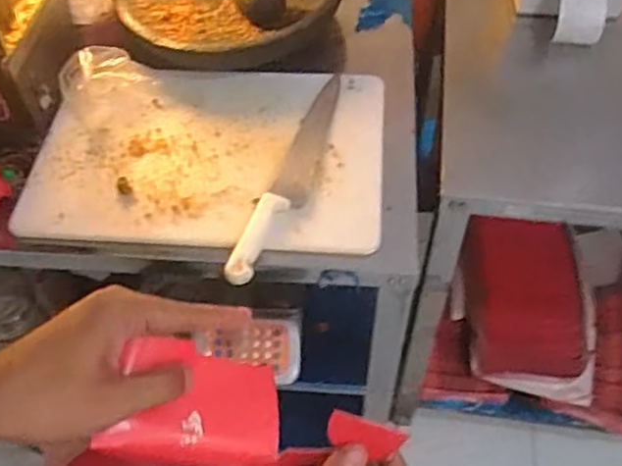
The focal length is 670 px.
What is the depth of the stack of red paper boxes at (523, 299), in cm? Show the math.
Edge pixels: (525, 220), (527, 394)
Physical span ≈ 36.2 cm
Span in pixels = √((527 − 525)² + (394 − 220)²) = 174 px
Distance from the camera = focal length × physical span ÷ span in pixels = 670 × 36.2 ÷ 174 = 139.4 cm
